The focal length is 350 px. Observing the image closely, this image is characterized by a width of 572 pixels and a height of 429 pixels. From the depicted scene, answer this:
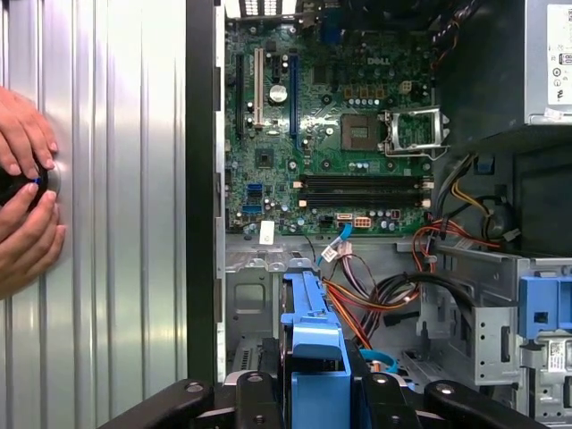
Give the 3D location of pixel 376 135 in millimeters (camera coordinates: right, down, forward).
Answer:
(105, -97, 408)

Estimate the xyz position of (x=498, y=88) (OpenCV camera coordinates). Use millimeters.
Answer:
(185, -114, 304)

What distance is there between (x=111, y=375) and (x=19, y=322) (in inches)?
4.88

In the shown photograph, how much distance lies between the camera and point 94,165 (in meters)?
0.41

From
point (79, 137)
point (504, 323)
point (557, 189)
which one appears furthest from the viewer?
point (79, 137)

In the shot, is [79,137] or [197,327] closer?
[197,327]

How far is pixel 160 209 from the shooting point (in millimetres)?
417

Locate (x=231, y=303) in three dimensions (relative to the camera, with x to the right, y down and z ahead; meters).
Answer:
(-0.065, 0.100, 0.419)

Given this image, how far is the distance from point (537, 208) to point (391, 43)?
0.814 feet

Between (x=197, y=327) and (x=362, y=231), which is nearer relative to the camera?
(x=197, y=327)

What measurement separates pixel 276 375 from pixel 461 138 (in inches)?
13.31

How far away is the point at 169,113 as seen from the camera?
415mm

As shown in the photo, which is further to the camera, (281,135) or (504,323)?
(281,135)

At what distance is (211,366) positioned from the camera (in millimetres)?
250

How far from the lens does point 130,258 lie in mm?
417

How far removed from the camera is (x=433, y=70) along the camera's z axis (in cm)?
41.0

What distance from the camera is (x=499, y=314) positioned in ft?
0.89

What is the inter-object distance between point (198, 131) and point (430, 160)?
0.28 meters

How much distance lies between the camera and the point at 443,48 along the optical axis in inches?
15.55

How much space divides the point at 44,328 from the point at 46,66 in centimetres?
30.7

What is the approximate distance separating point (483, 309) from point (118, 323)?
38.5 cm

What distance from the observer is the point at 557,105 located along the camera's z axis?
27.3cm

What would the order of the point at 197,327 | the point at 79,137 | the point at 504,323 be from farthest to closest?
the point at 79,137 > the point at 504,323 > the point at 197,327
